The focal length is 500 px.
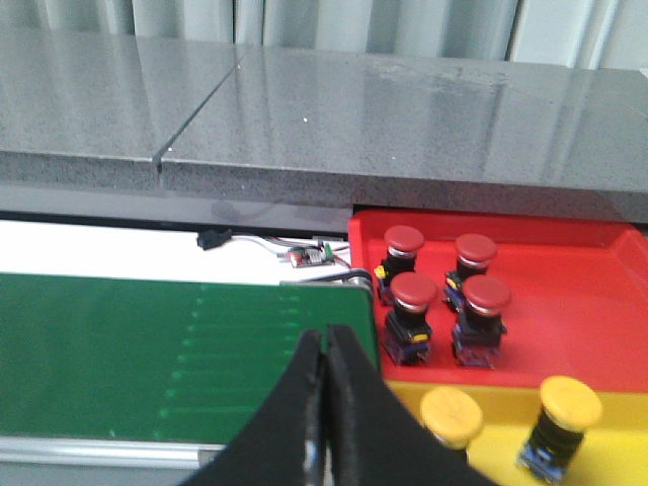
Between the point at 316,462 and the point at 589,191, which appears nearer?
the point at 316,462

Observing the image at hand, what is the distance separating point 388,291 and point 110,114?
1.433ft

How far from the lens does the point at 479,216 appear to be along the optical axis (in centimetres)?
57.3

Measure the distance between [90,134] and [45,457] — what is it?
41.4 centimetres

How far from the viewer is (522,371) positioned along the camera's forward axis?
1.420 feet

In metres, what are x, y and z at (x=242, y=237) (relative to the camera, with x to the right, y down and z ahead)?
(-0.095, 0.007, 0.600)

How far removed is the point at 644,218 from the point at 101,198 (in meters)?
0.622

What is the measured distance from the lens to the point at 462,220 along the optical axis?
0.578m

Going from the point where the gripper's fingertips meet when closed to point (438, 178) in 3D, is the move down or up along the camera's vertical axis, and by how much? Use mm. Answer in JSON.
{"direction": "up", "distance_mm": 90}

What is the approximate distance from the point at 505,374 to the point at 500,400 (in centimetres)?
2.2

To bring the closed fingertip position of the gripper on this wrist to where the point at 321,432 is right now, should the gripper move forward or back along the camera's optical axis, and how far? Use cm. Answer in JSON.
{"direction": "back", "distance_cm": 3.3}

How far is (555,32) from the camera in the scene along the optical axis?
1.062 meters

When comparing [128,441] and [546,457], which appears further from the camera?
[546,457]

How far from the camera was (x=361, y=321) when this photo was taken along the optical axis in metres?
0.381

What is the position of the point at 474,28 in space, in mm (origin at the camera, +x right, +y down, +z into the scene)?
(337, -445, 1105)

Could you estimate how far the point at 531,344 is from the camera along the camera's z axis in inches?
18.04

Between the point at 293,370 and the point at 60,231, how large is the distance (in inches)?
23.22

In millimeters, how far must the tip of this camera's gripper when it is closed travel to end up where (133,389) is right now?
244

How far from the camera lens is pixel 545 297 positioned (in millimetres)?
517

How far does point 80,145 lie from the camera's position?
0.571 meters

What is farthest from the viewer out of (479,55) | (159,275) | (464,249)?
(479,55)

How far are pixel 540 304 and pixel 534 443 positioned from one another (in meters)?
0.196

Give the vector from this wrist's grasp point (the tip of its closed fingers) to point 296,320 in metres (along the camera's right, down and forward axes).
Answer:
(-0.022, 0.036, 0.261)

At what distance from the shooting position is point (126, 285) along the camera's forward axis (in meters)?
0.401

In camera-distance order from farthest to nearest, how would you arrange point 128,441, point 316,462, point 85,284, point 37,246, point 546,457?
point 37,246 → point 85,284 → point 546,457 → point 128,441 → point 316,462

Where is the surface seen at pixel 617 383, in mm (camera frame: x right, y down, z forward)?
(230, 118, 391)

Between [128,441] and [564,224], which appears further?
[564,224]
